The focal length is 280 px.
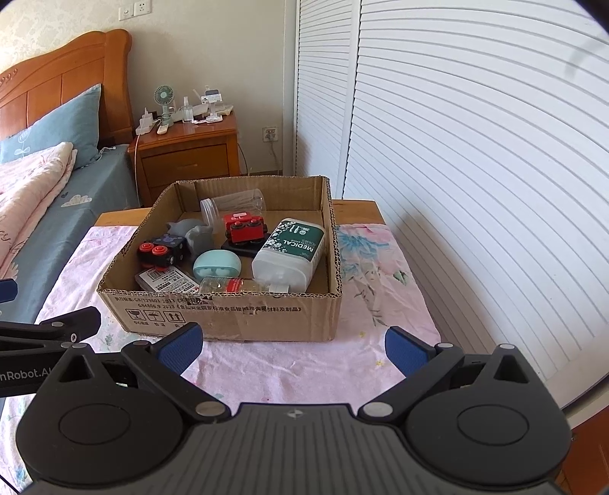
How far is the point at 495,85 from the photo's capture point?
25.5 centimetres

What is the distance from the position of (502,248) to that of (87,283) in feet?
2.010

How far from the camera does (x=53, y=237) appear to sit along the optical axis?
576 millimetres

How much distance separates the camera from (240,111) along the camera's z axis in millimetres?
1351

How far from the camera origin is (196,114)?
1170mm

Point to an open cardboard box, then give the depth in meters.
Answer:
[228, 312], 0.255 meters

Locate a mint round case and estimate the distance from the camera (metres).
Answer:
(217, 265), 0.326 metres

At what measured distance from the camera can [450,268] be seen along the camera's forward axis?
0.445m

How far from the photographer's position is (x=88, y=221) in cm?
68.7

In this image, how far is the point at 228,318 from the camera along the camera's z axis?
261 millimetres

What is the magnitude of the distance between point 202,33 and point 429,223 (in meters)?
1.357

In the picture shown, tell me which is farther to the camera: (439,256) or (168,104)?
(168,104)

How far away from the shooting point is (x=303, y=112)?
1236 mm

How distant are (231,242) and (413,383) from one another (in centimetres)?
33.6

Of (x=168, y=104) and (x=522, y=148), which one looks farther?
(x=168, y=104)

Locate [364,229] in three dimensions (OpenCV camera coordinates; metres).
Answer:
(0.110, -0.049, 0.441)

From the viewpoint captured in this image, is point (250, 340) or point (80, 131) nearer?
point (250, 340)

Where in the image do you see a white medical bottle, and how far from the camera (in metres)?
[293, 251], 0.309 metres

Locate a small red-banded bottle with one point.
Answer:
(236,285)

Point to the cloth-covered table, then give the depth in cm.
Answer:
(381, 267), 37.7 cm

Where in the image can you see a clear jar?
(232, 206)

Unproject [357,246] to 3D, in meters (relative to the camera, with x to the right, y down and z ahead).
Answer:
(0.091, -0.020, 0.409)

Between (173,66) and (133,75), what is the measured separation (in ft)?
0.690
